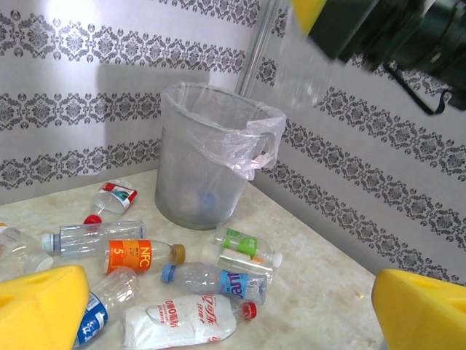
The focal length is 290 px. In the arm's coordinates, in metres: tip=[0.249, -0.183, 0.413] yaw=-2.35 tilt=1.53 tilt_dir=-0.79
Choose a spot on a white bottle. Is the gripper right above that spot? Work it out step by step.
White bottle: pixel (190, 320)
Going straight down, the gripper lands: below the image
Error right in the image ~ 0.040 m
Error up in the image ~ 0.224 m
Image right, in the arm's axes = (cos(yaw), sin(yaw)) = (cos(-2.35), sin(-2.35)) = (-0.703, -0.711)
Image up, in the arm's axes = (-sin(yaw), cos(yaw)) = (0.711, -0.703)
Move = error right * image right + error up * image up = 0.040 * (-0.703, -0.711) + 0.224 * (0.711, -0.703) = (0.131, -0.186) m
Goal = tip + move = (0.249, -0.183) + (0.131, -0.186) = (0.380, -0.369) m
Distance to move = sqrt(0.131**2 + (-0.186)**2) = 0.228 m
Lined up (within 0.02 m)? 0.228 >= 0.02, so no
